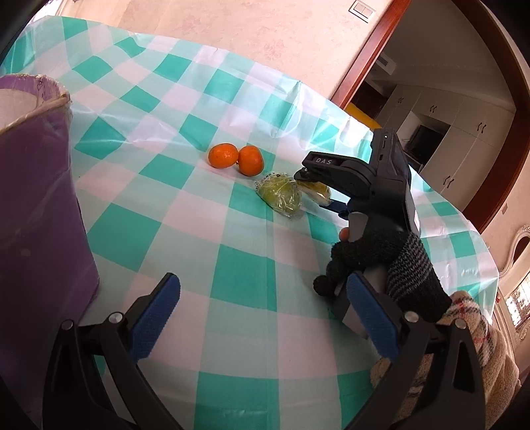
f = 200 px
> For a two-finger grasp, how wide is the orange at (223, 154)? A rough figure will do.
4 cm
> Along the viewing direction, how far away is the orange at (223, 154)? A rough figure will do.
26 cm
